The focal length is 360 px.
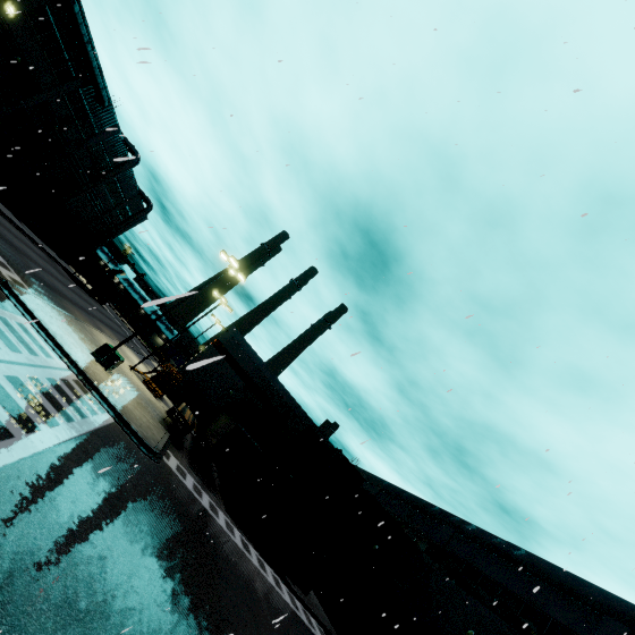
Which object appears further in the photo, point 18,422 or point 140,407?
point 140,407

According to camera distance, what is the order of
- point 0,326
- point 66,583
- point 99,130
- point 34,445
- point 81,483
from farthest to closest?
point 99,130 > point 0,326 > point 81,483 > point 34,445 > point 66,583

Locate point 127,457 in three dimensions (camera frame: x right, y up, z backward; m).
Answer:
(-7.25, -5.34, -13.91)

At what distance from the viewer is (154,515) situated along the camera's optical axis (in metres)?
11.9

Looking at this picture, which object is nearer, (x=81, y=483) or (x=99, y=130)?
(x=81, y=483)

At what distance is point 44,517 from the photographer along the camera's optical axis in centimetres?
692

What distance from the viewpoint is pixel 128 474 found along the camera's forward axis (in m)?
12.6

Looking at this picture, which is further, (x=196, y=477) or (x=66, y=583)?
(x=196, y=477)

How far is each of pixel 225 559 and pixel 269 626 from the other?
2941 millimetres

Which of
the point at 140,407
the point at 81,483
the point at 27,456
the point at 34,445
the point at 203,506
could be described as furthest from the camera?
the point at 140,407

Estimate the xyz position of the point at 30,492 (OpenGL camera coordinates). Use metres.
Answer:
(-5.58, -3.40, -7.09)

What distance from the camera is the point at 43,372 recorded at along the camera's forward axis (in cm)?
1276

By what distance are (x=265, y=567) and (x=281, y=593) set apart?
1820 millimetres

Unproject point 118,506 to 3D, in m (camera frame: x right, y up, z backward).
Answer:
(-5.50, -5.21, -10.07)

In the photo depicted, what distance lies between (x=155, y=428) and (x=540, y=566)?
22.6m

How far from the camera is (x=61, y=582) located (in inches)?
238

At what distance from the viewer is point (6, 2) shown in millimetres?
24847

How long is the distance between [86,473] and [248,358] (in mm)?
35140

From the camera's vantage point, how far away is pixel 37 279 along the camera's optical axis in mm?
25952

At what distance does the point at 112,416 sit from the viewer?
52.9ft

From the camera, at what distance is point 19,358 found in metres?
11.8

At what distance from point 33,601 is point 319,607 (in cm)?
2617

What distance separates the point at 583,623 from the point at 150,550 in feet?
62.7
